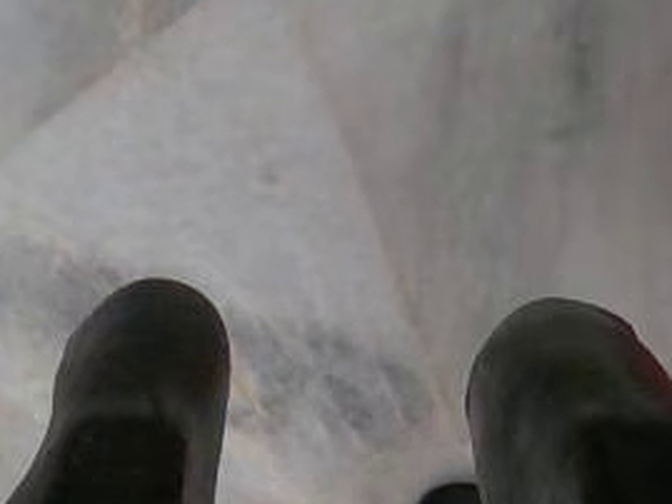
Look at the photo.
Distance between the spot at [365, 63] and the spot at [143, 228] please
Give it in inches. 7.3
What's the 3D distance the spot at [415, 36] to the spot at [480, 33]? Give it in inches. 1.7
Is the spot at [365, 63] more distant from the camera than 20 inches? yes
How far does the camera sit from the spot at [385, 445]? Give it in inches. 25.4
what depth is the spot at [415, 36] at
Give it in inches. 27.2
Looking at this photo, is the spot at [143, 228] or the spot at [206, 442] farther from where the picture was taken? spot at [143, 228]
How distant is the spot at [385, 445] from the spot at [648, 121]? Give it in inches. 10.6
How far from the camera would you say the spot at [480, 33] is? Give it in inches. 27.1
